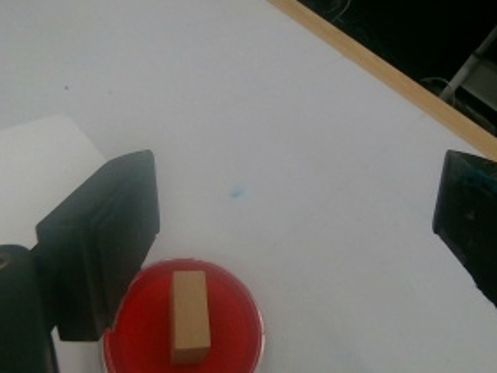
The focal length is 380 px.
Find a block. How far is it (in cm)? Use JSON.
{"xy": [190, 315], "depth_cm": 16.6}
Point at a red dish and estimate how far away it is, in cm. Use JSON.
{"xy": [141, 321], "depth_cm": 18.2}
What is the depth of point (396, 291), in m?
0.26
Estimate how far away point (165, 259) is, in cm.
22.0
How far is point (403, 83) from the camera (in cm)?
50.9
